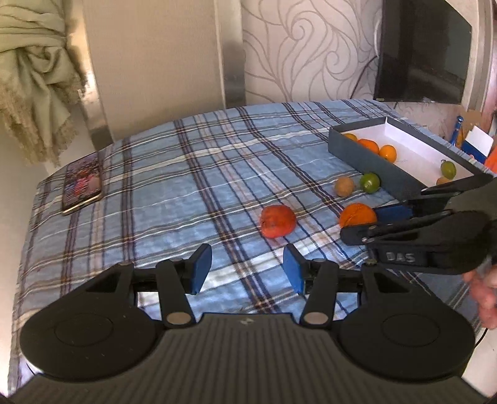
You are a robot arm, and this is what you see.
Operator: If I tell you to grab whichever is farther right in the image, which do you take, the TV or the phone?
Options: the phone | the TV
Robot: the TV
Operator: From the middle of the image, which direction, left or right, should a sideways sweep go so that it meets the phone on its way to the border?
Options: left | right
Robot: left
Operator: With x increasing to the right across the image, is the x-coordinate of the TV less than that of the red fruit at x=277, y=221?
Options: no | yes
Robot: no
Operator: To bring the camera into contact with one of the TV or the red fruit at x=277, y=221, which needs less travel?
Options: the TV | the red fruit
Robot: the red fruit
